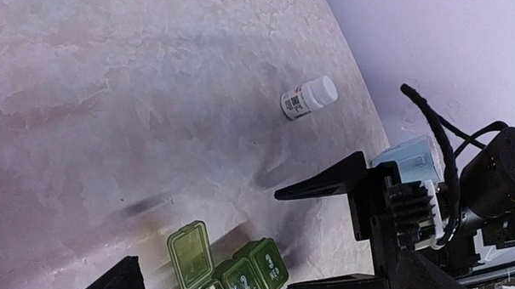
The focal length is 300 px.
Prompt: With respect to the gripper, is the lid at (189, 246) located on the left or on the right?
Response: left

Prompt: how far do I still have to push forward to be even with the white bottle
I need it in centimetres. Roughly is fine.
Response: 23

Prompt: How far does the TCP still need to travel forward to reach the level of the lid at (189, 246)? I need it in centimetres. Roughly is fine.
Response: 5

Prompt: State the lateral offset of the white bottle with respect to the gripper tips. I need it in centimetres. Roughly is fine. Positive means right.
Response: +5

